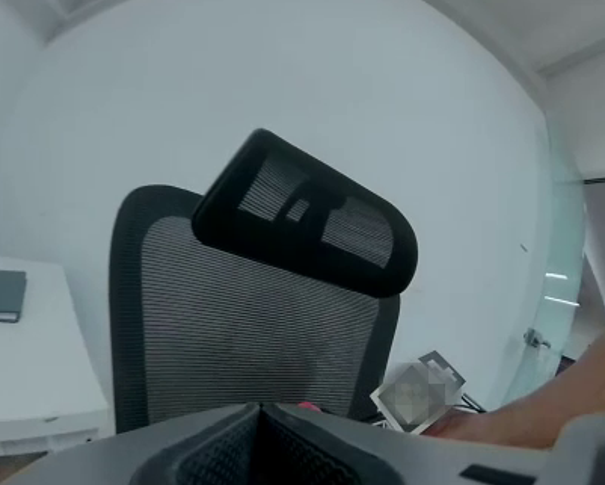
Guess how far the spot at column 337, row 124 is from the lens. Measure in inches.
28.0 inches.

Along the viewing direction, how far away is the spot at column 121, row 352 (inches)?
7.0 inches.

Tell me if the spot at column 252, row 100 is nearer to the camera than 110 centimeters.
Yes.

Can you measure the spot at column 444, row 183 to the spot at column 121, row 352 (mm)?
1025 millimeters.

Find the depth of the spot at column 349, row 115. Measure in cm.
72.6 centimeters.

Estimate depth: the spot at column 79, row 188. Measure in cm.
48.2 centimeters.

